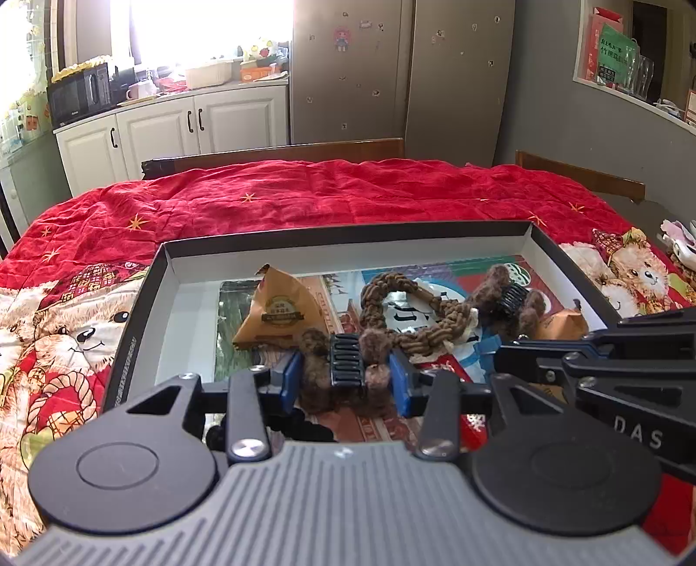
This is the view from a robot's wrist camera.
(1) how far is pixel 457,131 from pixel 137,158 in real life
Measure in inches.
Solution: Roughly 61.4 in.
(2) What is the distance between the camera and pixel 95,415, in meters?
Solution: Roughly 0.142 m.
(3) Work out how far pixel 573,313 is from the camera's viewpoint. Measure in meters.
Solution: Roughly 0.164 m.
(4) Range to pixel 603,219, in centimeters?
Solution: Roughly 36.2 cm.
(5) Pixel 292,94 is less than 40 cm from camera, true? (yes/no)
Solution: No.
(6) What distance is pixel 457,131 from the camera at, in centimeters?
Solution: Roughly 121.1 cm.
